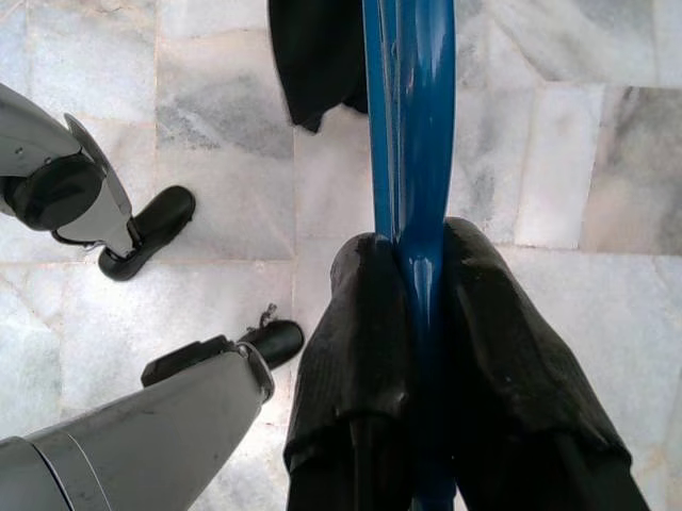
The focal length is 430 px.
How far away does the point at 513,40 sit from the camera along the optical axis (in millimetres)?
805

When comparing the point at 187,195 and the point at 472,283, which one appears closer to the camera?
the point at 472,283

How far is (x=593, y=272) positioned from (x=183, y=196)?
0.714 metres

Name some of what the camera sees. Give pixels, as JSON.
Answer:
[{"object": "blue hanger", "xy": [410, 128]}]

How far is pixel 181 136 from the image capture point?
2.462ft

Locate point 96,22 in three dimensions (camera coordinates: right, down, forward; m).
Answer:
(-0.437, -0.408, 0.770)

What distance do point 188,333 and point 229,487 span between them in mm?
253

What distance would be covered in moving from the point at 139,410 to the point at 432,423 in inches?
7.96

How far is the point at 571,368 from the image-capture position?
0.060m

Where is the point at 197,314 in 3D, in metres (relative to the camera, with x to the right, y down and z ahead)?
(-0.238, 0.105, 0.717)

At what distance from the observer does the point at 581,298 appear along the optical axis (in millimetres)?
750

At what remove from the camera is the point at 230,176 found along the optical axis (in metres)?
0.745

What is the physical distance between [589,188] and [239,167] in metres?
0.623

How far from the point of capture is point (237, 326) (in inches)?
28.19

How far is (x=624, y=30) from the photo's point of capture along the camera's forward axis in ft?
2.688

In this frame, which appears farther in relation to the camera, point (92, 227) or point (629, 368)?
point (629, 368)

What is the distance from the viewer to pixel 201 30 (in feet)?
2.539
